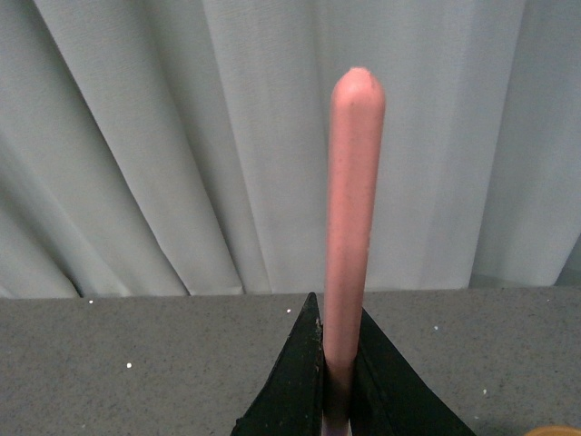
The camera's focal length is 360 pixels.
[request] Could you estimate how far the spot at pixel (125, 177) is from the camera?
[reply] 15 in
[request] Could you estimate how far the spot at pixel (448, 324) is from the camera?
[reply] 17 in
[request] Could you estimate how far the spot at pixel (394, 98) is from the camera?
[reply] 13 in
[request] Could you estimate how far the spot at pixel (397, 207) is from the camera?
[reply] 16 in
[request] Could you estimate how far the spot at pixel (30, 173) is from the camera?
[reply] 16 in
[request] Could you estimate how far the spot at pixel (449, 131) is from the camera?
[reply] 13 in
